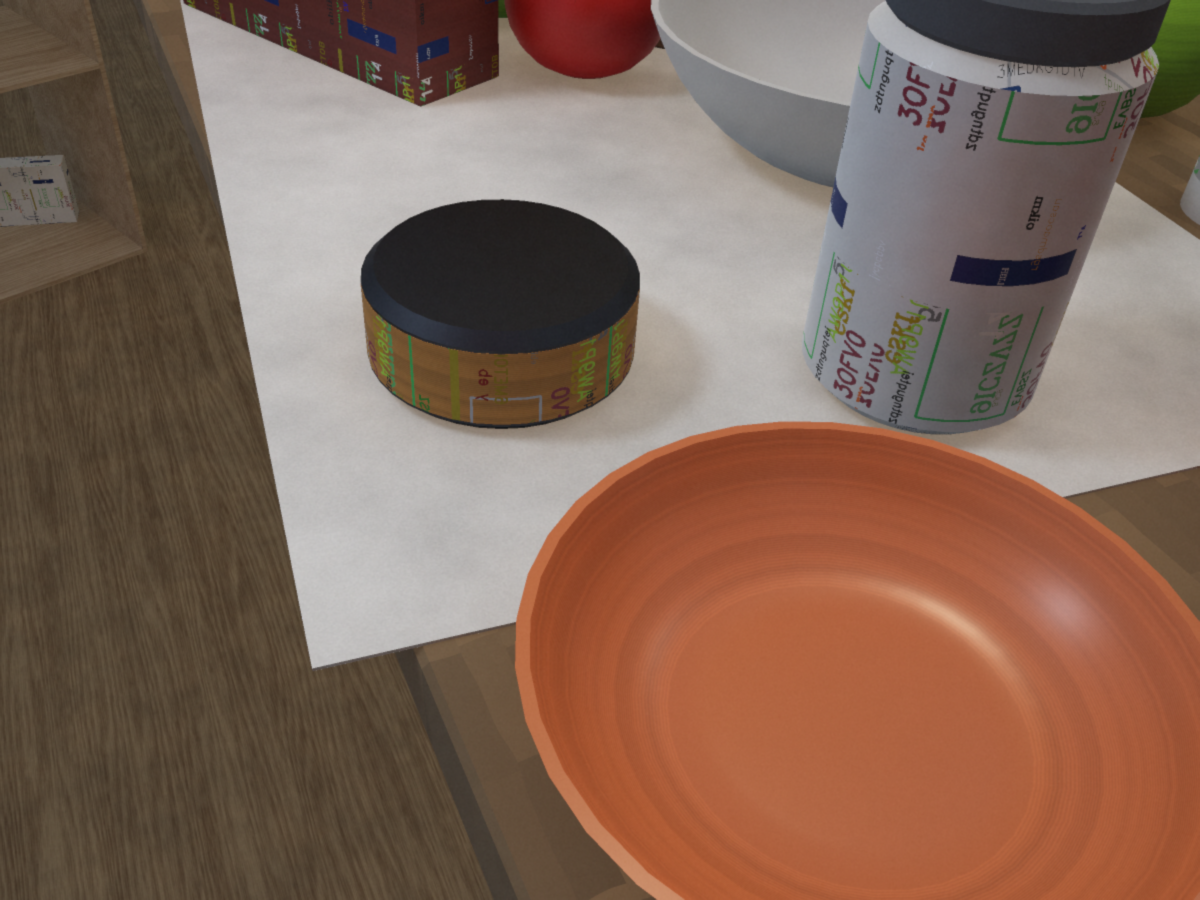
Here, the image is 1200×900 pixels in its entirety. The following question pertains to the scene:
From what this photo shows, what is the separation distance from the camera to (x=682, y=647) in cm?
26.7

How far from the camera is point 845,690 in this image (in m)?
0.26

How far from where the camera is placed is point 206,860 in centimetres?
96.1

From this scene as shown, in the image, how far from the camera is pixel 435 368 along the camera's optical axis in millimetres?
317

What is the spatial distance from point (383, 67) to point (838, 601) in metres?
0.35

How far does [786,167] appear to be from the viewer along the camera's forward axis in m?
0.45

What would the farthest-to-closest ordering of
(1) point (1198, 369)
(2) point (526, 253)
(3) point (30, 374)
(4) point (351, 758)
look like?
1. (3) point (30, 374)
2. (4) point (351, 758)
3. (1) point (1198, 369)
4. (2) point (526, 253)

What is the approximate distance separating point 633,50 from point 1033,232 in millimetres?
272

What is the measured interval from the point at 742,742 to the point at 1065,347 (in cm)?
21.1

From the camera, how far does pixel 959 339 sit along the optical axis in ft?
1.02

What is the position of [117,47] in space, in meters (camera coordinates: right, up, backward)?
(-0.995, 0.830, -2.307)

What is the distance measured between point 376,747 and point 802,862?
0.89 metres

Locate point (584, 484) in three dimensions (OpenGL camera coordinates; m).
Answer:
(-0.004, -0.010, -0.316)

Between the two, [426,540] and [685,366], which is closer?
[426,540]

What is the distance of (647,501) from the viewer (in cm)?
27.8

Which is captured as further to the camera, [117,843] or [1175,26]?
[117,843]

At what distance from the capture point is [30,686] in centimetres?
108.8
